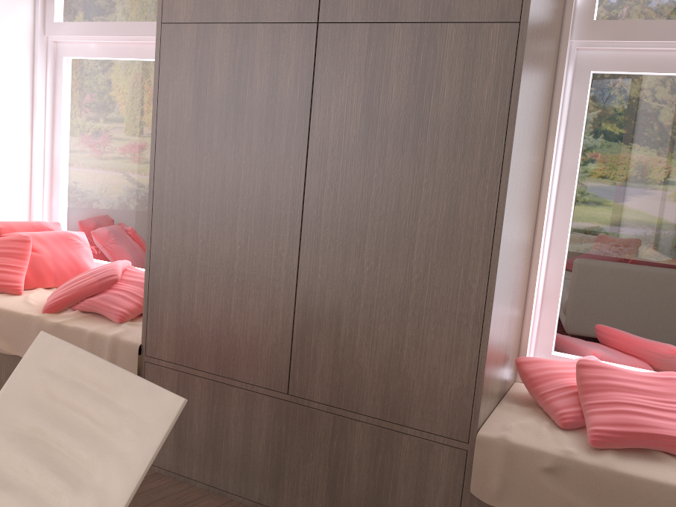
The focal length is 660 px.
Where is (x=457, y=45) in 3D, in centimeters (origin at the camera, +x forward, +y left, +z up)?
(203, -37, 64)

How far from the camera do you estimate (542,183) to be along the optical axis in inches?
99.8

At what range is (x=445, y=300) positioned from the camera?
2.13m

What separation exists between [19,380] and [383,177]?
127cm

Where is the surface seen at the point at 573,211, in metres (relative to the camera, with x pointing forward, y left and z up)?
(2.61, -0.93, 0.17)

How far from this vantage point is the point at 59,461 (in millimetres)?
1744

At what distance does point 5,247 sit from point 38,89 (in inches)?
37.0

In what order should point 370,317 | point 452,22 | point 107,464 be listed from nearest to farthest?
point 107,464 < point 452,22 < point 370,317

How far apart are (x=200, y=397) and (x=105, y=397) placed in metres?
0.88

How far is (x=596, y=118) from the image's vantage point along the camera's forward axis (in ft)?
8.33

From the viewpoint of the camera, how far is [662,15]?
2.35m

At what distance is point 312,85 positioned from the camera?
2.27 metres

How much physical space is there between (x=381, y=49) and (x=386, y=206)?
0.51 metres

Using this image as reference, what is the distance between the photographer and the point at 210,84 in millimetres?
2452

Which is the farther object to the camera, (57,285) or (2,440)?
(57,285)

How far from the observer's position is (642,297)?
2.53 meters

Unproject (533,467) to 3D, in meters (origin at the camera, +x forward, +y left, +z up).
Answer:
(2.03, -0.60, -0.66)

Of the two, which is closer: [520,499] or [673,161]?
[520,499]

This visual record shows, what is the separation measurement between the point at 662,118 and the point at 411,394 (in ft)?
4.54

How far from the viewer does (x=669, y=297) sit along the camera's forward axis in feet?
8.15

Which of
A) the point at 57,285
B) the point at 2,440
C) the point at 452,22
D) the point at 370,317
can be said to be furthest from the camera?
the point at 57,285

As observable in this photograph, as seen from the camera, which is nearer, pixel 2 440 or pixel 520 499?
pixel 2 440

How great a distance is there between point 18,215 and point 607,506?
3.30 metres
